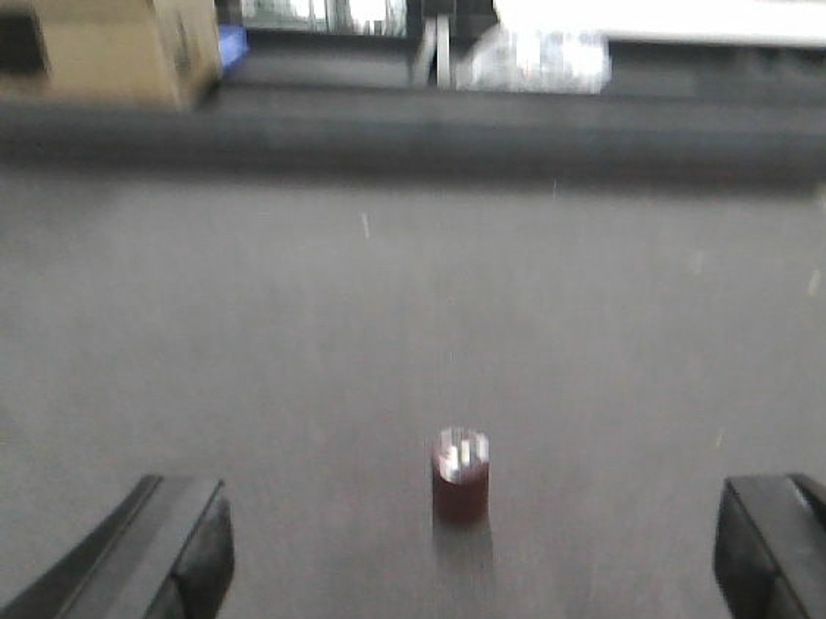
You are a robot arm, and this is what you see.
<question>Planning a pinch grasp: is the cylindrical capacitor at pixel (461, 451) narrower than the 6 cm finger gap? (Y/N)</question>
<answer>Y</answer>
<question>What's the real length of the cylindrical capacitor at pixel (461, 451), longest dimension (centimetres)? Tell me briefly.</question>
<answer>Estimated 4.9 cm.</answer>
